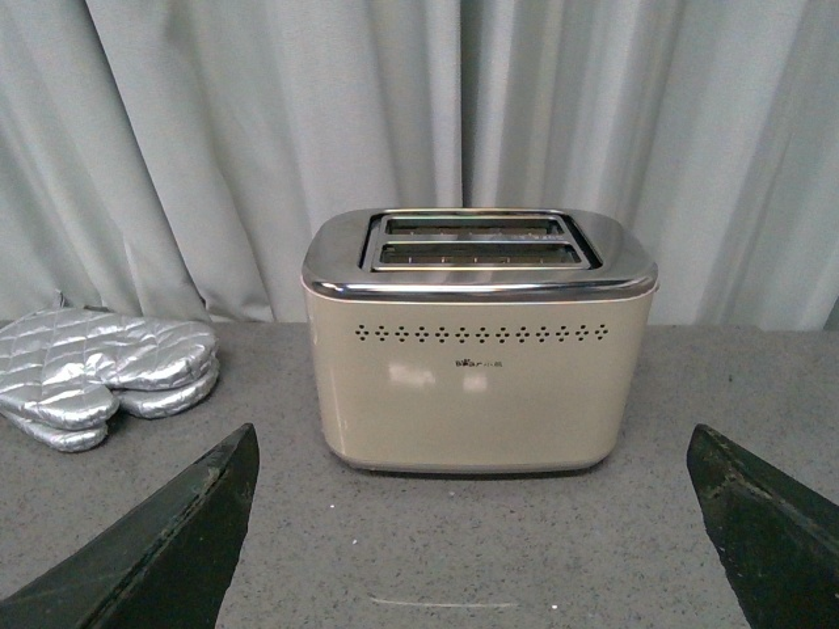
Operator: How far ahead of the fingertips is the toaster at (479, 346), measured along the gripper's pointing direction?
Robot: 9 in.
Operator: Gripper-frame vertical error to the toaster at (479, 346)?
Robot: 5 in down.
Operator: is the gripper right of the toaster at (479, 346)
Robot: Nope.
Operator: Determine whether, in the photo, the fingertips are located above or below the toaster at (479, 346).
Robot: Below.
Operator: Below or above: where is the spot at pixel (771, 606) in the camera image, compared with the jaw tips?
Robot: Below.
